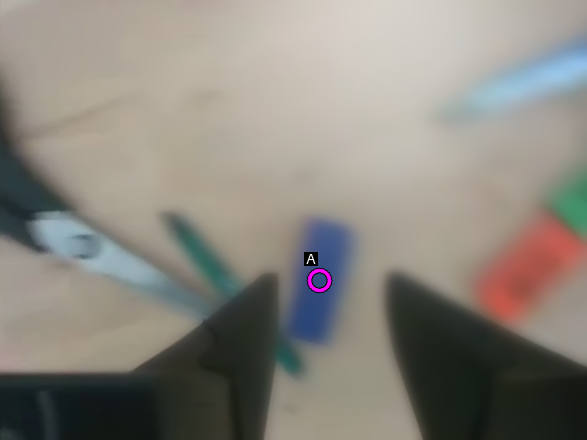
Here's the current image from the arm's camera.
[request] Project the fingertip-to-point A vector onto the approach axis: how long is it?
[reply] 4.8 centimeters
